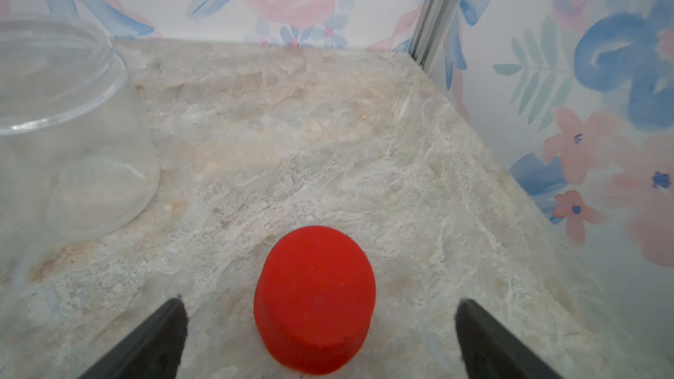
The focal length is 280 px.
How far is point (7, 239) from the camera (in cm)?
17.7
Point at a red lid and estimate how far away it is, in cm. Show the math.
Location: (316, 290)
Edge pixels: (258, 280), (370, 318)
Apparent size = sqrt((370 - 258)**2 + (318 - 280)**2) = 118 px
Actual size ~ 6.2 cm
Distance from the camera = focal length * actual size / apparent size = 280 * 6.2 / 118 = 14.7 cm
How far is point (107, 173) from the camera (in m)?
0.163
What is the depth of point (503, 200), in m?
0.264
